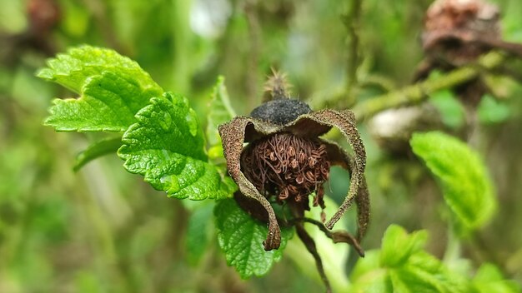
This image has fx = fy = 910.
The depth at the dried sepal at (239, 178) is 5.5 inches.
In this image, the depth of the serrated green leaf at (93, 66) is roughly 6.0 inches.
